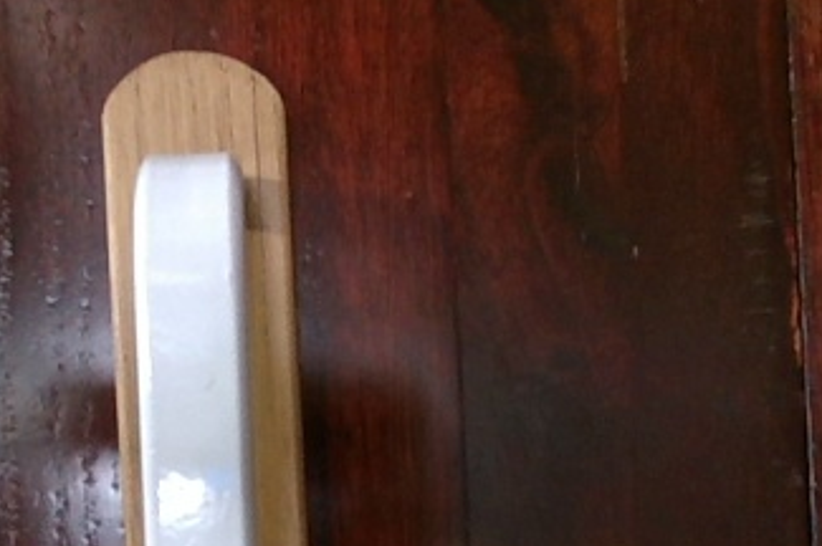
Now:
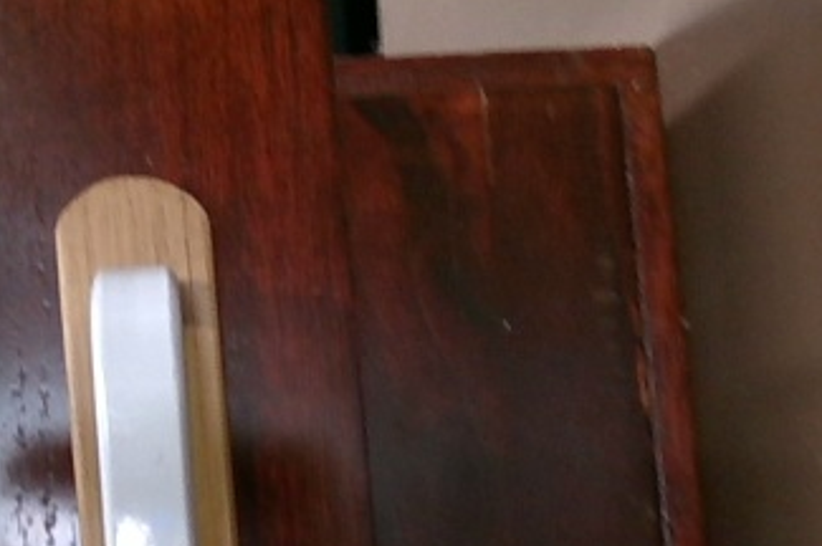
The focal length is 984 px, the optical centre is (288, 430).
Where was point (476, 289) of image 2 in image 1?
[601, 206]
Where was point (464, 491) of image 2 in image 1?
[575, 445]
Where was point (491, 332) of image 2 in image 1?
[616, 258]
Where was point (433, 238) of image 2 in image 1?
[552, 144]
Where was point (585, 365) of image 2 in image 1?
[727, 300]
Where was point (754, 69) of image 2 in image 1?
out of view
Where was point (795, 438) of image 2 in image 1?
out of view
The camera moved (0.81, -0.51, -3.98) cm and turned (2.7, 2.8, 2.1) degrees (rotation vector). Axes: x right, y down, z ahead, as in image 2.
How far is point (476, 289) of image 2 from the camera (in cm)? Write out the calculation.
In image 1: (601, 206)
Lens distortion: small
With the camera's turn undone = (601, 206) rotated by (-2.7, -2.8, -2.1) degrees = (539, 247)
Parallax in x = 539 − 476 = 63 px
Pixels from centre = 539 − 288 = 251 px
Depth = (focal length × move right − pixels from centre × move ahead) ÷ parallax = (984 × 0.81 − 251 × (-3.98)) ÷ 63 = (797.04 − (-998.98)) ÷ 63 = 1796.02 ÷ 63 = 28.5 cm
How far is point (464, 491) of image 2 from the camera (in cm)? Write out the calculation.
In image 1: (575, 445)
Lens distortion: small
With the camera's turn undone = (575, 445) rotated by (-2.7, -2.8, -2.1) degrees = (525, 481)
Parallax in x = 525 − 464 = 61 px
Pixels from centre = 525 − 288 = 237 px
Depth = (focal length × move right − pixels from centre × move ahead) ÷ parallax = (984 × 0.81 − 237 × (-3.98)) ÷ 61 = (797.04 − (-943.26)) ÷ 61 = 1740.3 ÷ 61 = 28.5 cm
